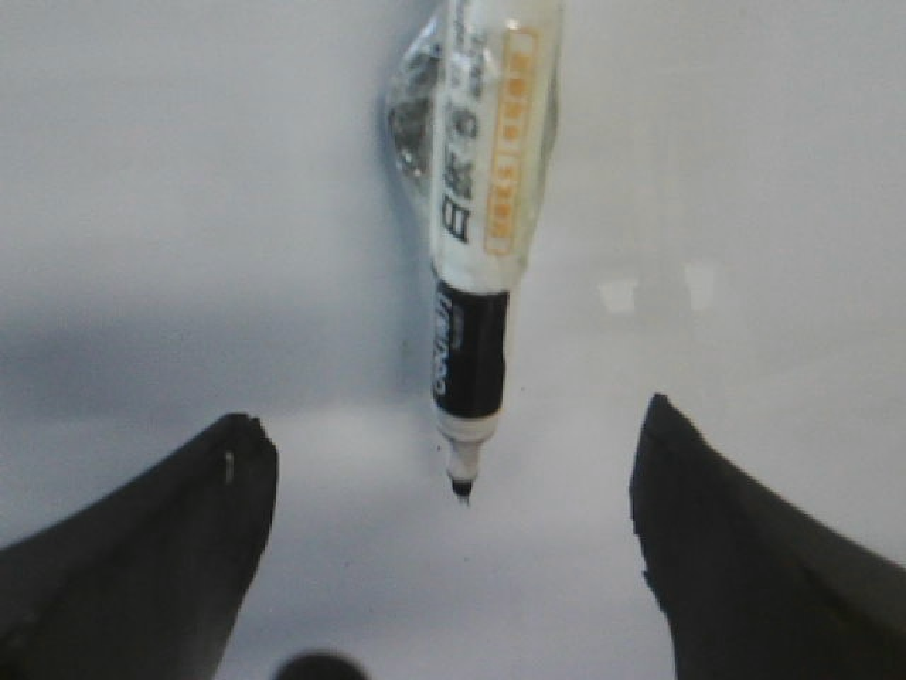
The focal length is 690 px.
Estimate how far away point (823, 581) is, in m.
0.07
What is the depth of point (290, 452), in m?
0.17
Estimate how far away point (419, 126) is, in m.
0.12
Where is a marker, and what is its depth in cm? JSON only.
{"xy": [501, 43], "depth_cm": 9.7}
